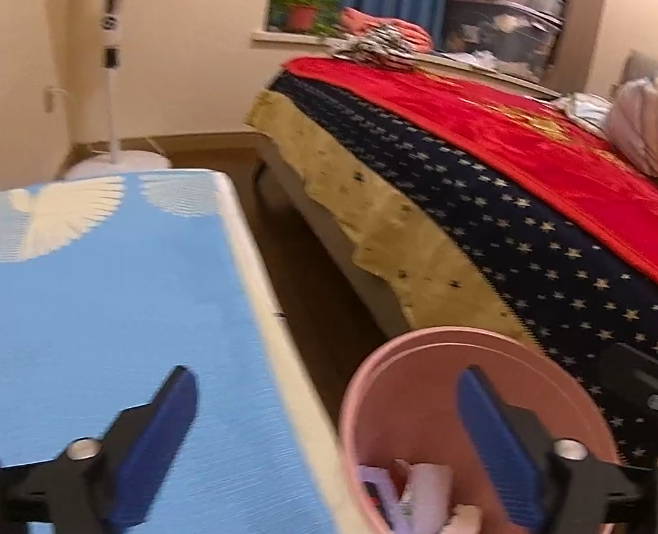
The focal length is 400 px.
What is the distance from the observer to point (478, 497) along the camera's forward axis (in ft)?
1.285

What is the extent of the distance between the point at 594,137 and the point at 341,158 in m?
0.678

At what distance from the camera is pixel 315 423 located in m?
0.246

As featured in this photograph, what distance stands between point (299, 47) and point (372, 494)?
63.01 inches

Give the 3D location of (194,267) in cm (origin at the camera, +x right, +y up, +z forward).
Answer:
(-12.7, 0.0, 35.8)

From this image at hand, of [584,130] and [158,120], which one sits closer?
[584,130]

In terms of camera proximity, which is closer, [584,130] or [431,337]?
[431,337]

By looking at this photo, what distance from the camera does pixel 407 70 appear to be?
975mm

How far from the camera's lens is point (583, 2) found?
1715 mm

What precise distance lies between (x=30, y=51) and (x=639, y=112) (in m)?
1.473

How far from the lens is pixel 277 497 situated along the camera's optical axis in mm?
195

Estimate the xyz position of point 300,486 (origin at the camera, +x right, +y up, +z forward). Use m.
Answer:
(-0.016, -0.125, 0.200)

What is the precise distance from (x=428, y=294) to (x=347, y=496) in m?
0.327

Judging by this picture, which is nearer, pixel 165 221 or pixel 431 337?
pixel 431 337

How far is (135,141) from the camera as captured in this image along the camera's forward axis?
1.379m

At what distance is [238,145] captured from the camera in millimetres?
1607

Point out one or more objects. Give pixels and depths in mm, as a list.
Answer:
- blue patterned ironing board [41,335]: 264 mm

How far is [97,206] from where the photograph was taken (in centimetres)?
43.2
